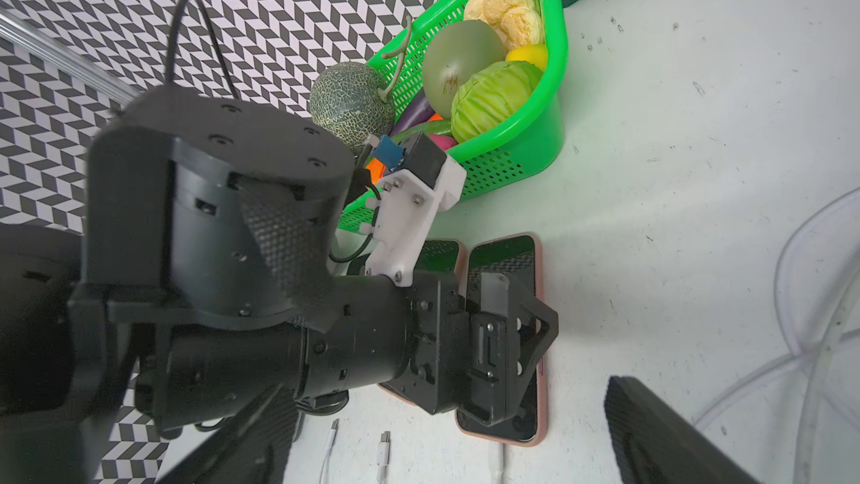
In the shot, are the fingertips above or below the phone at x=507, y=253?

below

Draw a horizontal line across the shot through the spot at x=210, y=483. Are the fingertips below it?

no

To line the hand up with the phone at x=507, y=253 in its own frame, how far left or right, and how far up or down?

7.3 cm right and 6.8 cm down

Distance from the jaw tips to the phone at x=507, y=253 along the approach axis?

around 16.6 cm

